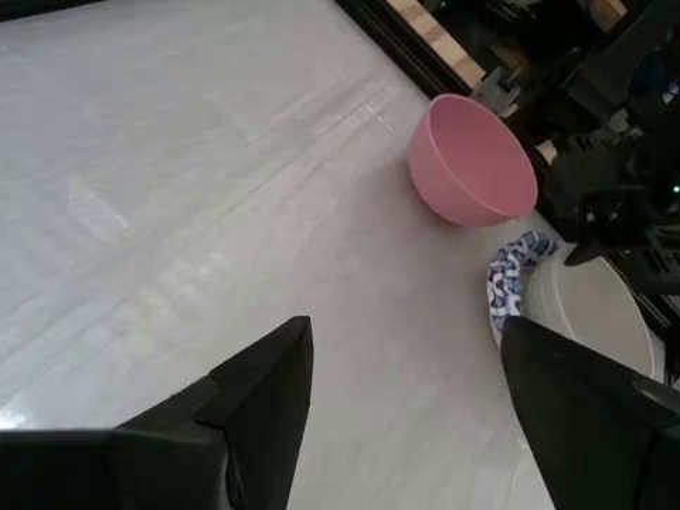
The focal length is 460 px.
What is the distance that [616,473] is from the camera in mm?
63

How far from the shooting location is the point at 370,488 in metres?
0.311

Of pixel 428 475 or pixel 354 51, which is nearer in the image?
pixel 428 475

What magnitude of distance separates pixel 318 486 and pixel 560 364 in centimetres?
25.8

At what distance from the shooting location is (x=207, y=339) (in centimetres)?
30.7

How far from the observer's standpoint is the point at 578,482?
7.3 cm

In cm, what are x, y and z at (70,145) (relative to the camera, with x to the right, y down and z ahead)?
(-18.5, -7.5, 32.3)

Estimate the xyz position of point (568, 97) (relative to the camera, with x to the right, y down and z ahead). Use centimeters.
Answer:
(26.4, -18.2, 51.3)

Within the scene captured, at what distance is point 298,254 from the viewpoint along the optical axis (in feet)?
1.235

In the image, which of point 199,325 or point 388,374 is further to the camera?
point 388,374

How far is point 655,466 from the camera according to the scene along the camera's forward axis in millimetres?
55

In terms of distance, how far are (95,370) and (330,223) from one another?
0.708ft

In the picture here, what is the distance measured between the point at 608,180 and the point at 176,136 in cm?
35.2

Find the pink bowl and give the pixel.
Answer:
(475, 159)

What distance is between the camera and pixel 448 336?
42.0 centimetres

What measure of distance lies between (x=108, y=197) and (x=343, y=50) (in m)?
0.340

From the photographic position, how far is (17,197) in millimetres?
290

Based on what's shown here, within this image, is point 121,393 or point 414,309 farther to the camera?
point 414,309
